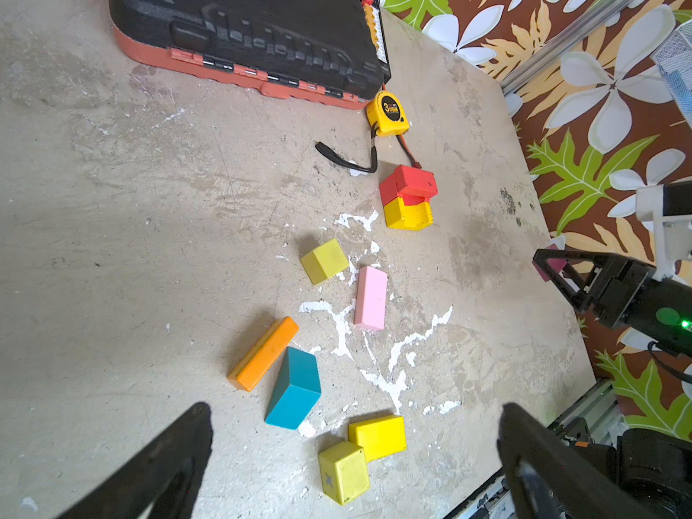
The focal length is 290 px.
Fill the blank with right or left so the sentence is correct for the camera view: 'The gripper is not to the ___ of the teal block at (298,392).' Left.
Treated as a south-up map, would the lime-yellow cube at (324,262) lie to the south of the yellow cube at (378,435)? Yes.
Of the orange bar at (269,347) or the yellow cube at (378,435), which one would someone be wrong to call the one on the left in this photo? The yellow cube.
If a reach ended at the yellow cube at (378,435) instead of the orange bar, which way must the arm go to fix it, right or left? Left.
